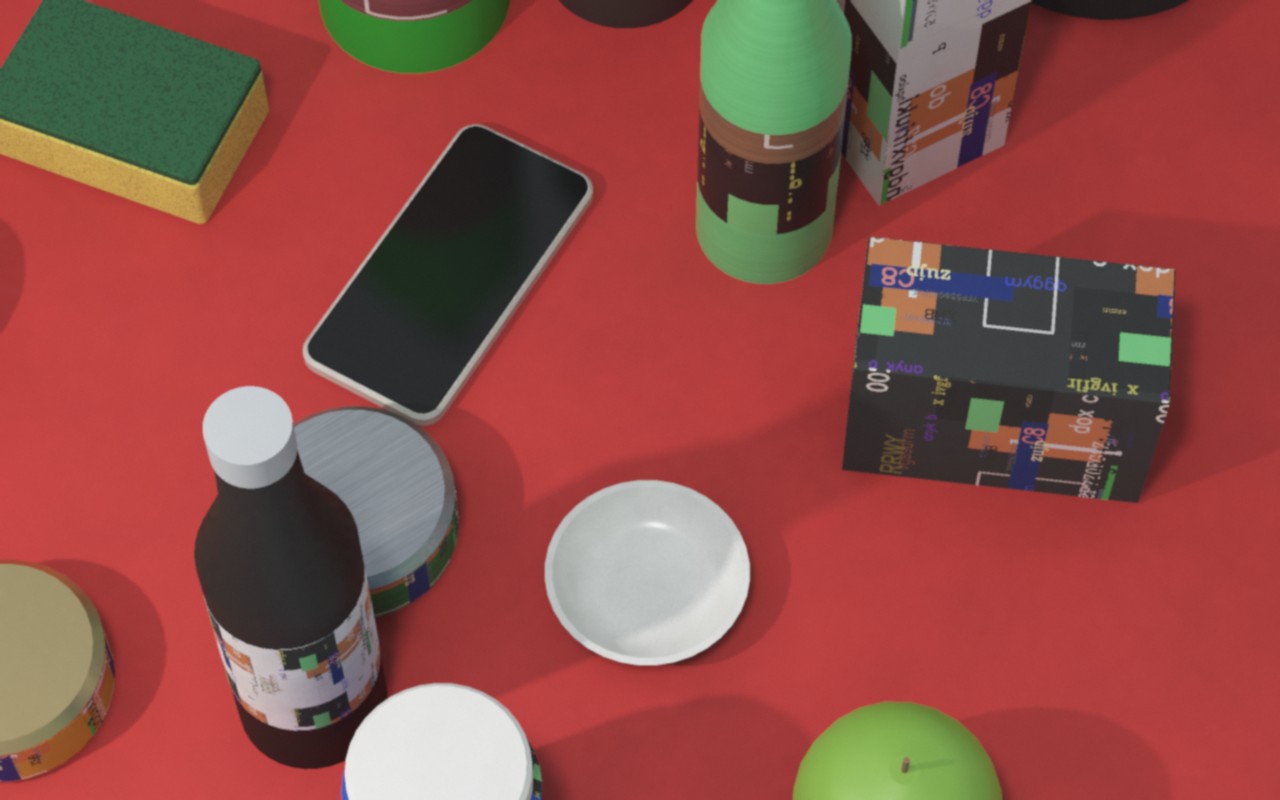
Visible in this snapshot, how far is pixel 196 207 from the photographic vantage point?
1.310m

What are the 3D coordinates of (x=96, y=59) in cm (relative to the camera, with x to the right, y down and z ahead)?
(-23.8, -14.9, 132.1)

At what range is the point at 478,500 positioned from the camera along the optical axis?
125.8 cm

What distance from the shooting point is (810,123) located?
1207 millimetres

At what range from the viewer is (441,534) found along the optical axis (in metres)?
1.215

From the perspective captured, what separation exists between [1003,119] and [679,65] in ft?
0.493

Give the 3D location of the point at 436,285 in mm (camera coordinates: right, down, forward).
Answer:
(-88, -49, 1299)

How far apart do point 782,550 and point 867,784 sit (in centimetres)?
15.2

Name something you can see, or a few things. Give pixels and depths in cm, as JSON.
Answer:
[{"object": "bottle", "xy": [285, 588], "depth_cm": 106.9}, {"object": "phone", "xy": [448, 274], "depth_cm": 130.2}]

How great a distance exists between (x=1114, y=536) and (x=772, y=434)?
0.149m

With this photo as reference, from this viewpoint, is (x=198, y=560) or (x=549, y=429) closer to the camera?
(x=198, y=560)

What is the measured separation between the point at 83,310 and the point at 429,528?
201 mm

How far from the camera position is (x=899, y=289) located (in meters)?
1.206

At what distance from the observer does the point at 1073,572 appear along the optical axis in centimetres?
124.2

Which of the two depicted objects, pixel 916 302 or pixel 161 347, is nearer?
pixel 916 302

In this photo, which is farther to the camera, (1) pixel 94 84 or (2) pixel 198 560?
(1) pixel 94 84

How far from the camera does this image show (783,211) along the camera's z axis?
125.9cm

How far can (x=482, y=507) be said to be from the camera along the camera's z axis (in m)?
1.257
